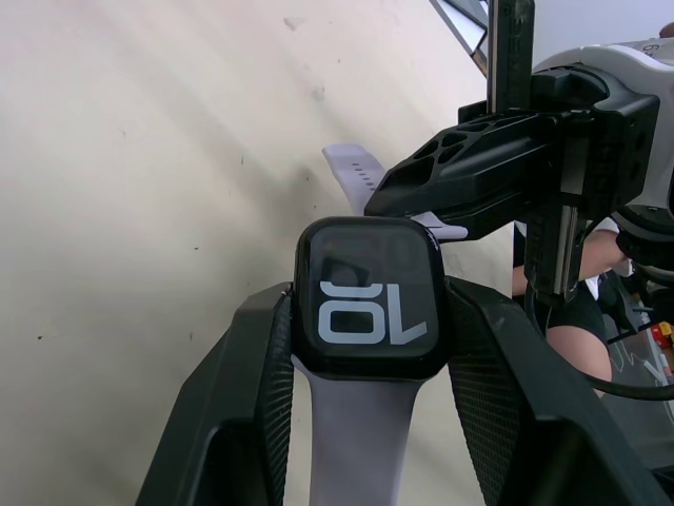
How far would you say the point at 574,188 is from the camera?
136 mm

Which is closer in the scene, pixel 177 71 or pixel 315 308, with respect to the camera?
pixel 315 308

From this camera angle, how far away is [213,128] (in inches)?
6.68

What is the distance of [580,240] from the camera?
5.94 inches

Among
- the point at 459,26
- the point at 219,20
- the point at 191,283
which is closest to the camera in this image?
the point at 191,283

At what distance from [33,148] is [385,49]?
0.988 feet

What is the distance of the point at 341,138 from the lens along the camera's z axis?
23.3cm

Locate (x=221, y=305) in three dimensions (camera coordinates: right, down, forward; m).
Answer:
(-0.037, 0.017, 0.137)

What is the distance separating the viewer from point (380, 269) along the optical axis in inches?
3.72

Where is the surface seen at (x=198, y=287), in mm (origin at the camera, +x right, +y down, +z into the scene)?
(-43, 11, 134)

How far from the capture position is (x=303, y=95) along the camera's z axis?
226 mm

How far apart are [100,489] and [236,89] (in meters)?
0.162

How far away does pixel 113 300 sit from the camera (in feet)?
0.378

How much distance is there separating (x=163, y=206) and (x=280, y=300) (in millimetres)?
74

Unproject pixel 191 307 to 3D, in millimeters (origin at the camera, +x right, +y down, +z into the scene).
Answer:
(-44, 17, 130)

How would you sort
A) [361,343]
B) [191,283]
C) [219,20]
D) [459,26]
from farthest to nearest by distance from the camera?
[459,26]
[219,20]
[191,283]
[361,343]

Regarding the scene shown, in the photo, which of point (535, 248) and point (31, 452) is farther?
point (535, 248)

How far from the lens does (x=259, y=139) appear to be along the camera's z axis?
0.186 metres

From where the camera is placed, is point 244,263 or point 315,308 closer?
point 315,308

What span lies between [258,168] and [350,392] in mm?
118

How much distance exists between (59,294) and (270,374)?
0.073 metres

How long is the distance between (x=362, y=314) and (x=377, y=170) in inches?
3.95

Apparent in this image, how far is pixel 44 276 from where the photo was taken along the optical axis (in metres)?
0.107
